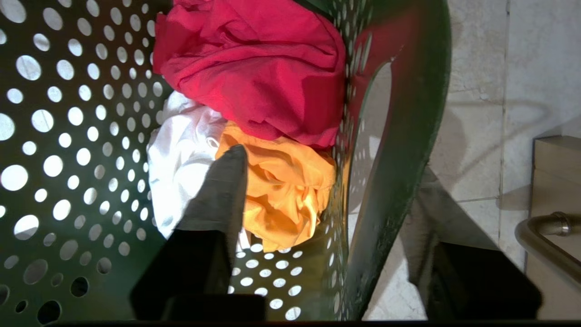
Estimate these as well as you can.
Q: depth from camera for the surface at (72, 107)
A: approx. 179 millimeters
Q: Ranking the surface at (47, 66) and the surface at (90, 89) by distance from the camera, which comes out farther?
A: the surface at (90, 89)
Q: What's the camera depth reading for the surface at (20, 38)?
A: approx. 150 millimeters
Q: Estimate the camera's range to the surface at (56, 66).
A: approx. 167 millimeters
